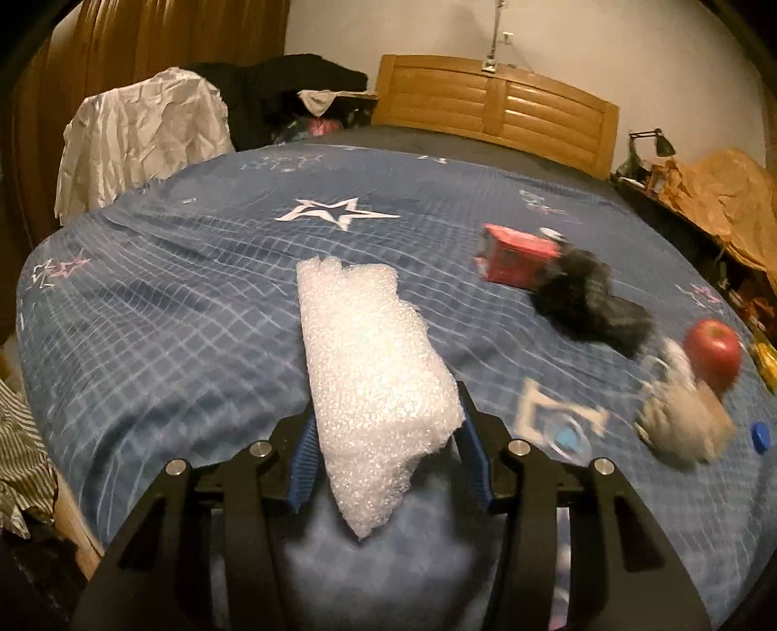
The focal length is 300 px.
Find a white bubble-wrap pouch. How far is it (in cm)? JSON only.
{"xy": [387, 406], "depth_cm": 8.8}
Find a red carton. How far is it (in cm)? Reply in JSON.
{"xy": [511, 257], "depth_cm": 22.7}
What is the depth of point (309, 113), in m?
1.26
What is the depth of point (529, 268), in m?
0.23
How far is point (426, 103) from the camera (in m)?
1.45
